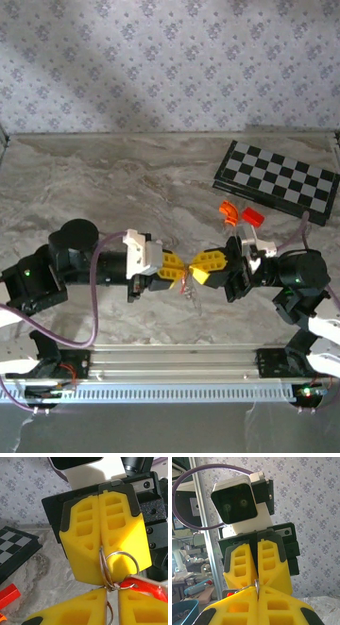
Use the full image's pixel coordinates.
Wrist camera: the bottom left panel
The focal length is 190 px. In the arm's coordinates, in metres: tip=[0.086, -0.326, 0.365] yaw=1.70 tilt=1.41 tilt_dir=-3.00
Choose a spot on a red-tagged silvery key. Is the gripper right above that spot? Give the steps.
Red-tagged silvery key: pixel (145, 587)
Going straight down, the gripper lands at: (112, 599)
Error right in the image ≈ 0.016 m
Error up in the image ≈ 0.002 m
Image right, in the arm's axes = (cos(yaw), sin(yaw)) = (cos(1.70), sin(1.70)) = (-0.129, 0.992)
Image up, in the arm's axes = (-sin(yaw), cos(yaw)) = (-0.992, -0.129)
Move = error right × image right + error up × image up = 0.016 × (-0.129, 0.992) + 0.002 × (-0.992, -0.129) = (-0.004, 0.016) m
Target = tip + move = (0.086, -0.326) + (-0.004, 0.016) = (0.082, -0.310) m
Length of the move = √((-0.004)² + 0.016²) = 0.016 m
Lined up (within 0.02 m)? 0.016 < 0.02, so yes
